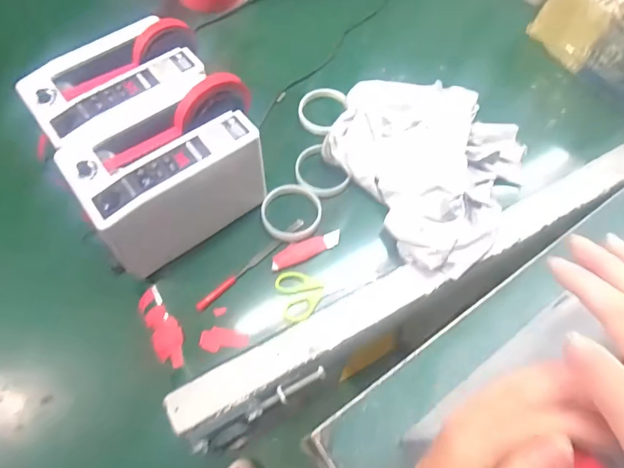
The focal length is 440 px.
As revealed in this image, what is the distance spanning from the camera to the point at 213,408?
519 millimetres

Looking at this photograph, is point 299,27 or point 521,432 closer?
point 521,432

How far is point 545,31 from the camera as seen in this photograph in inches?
29.76

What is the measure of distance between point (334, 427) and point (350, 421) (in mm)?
19

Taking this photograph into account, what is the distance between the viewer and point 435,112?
696 millimetres

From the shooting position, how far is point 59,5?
1.034 m

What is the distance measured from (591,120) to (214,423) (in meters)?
0.765

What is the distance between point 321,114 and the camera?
712 mm

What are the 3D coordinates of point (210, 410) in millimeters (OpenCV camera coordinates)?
(-118, 204, 518)

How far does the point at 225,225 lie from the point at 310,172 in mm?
151

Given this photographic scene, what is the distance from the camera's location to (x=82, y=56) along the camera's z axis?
1.876 ft

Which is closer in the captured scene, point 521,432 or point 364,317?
point 521,432

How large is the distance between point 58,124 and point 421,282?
1.633ft

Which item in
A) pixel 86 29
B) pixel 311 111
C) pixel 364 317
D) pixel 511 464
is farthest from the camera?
pixel 86 29

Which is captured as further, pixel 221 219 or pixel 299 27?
pixel 299 27

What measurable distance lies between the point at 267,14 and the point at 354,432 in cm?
72.3

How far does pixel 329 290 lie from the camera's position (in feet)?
1.899

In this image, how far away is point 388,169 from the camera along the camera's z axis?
2.071 feet

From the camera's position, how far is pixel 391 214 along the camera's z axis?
23.74 inches

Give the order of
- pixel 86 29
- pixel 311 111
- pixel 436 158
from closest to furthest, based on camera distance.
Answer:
pixel 436 158
pixel 311 111
pixel 86 29

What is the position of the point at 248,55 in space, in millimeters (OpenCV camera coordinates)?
(-122, -345, 830)

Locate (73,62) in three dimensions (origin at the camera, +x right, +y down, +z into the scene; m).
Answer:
(-0.321, -0.232, 0.568)

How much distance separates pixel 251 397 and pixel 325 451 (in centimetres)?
10.1
